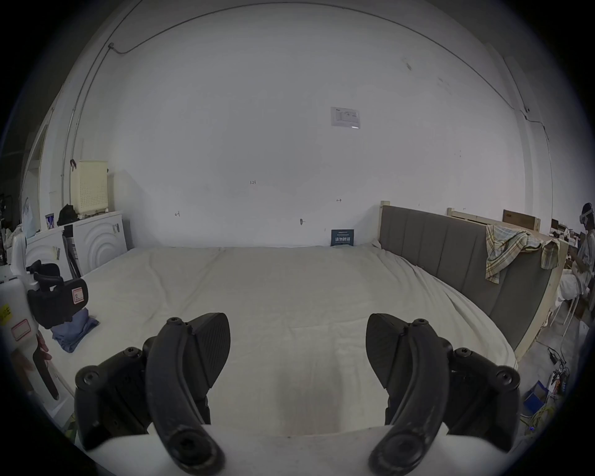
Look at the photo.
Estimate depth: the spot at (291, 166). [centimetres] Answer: about 115.5cm
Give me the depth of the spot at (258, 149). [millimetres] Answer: about 1112mm
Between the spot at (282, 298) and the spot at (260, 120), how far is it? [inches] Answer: about 46.0in
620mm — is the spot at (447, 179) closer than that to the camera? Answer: no
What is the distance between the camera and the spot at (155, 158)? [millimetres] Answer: about 1052mm
